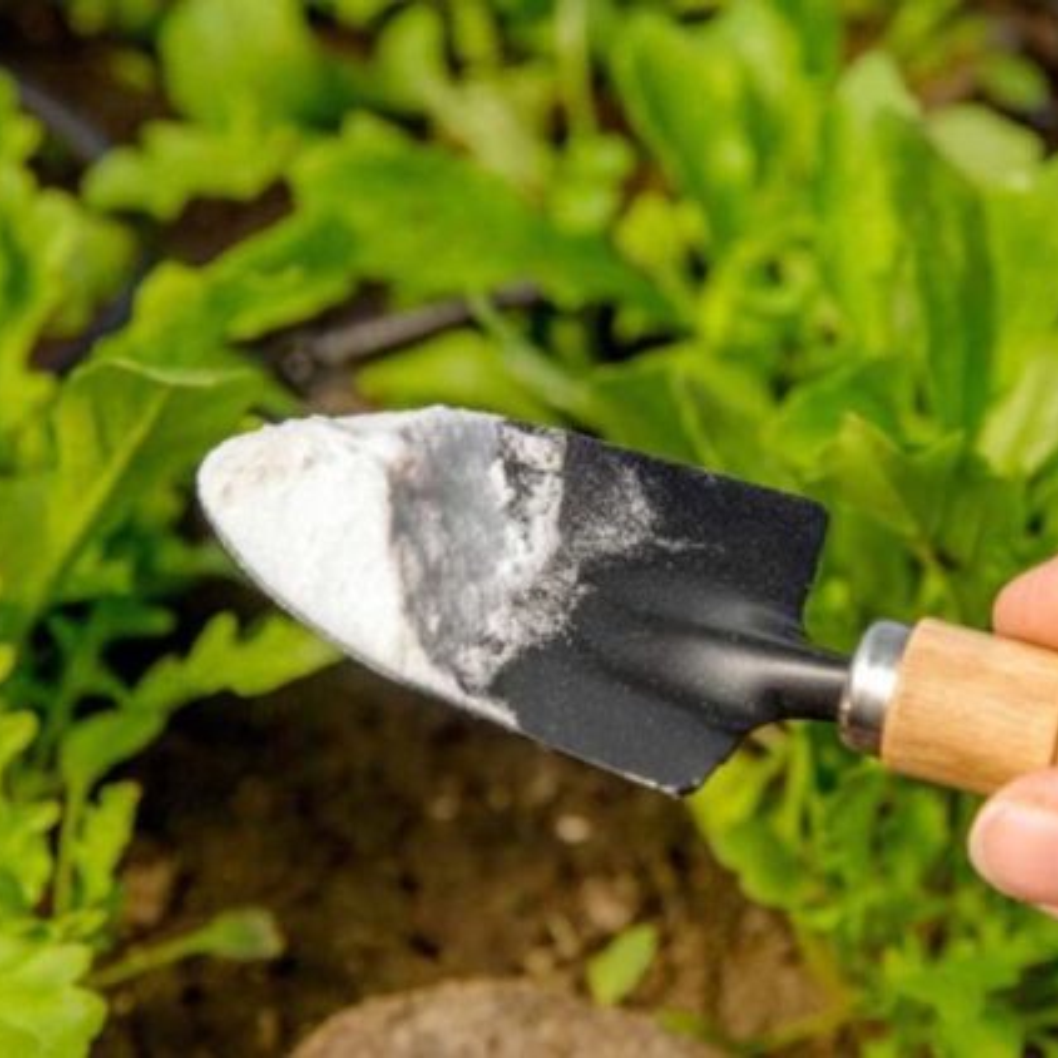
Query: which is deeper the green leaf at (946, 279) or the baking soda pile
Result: green leaf
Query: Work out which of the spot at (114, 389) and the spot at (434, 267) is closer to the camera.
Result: spot at (114, 389)
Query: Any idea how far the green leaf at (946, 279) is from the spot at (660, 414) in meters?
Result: 0.059
